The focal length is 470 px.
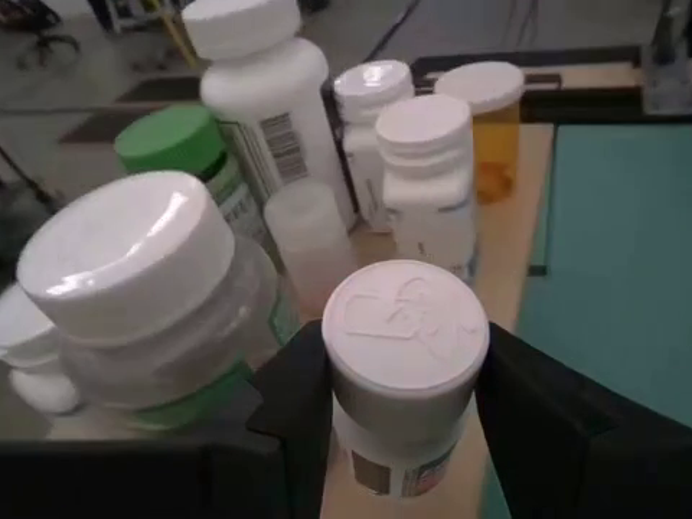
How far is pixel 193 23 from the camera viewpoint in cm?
20.7

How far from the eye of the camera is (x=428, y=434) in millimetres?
91

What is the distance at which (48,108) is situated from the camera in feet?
11.96

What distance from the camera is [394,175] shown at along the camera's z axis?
7.52 inches

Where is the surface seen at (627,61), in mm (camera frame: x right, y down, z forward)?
(379, -266, 612)

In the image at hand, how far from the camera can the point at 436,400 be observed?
82 mm

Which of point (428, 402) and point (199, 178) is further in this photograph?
point (199, 178)

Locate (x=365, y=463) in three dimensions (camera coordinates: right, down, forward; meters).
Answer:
(0.005, 0.048, 0.108)

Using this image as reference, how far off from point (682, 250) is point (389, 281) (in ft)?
1.31

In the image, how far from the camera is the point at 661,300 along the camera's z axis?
1.169 ft

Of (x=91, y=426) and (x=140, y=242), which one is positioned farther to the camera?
(x=91, y=426)

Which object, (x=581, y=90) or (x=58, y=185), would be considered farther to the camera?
(x=58, y=185)

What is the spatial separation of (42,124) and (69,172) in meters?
1.01

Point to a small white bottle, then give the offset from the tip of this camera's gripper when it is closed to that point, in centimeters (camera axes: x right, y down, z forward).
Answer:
(404, 378), offset (-0.3, 0.1, -2.8)

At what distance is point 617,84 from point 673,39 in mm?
103

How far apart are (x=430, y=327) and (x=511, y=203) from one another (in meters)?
0.19

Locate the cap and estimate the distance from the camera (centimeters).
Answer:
(407,335), 8.7 centimeters

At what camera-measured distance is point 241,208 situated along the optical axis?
0.744 feet

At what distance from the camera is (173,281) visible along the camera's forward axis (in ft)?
0.35
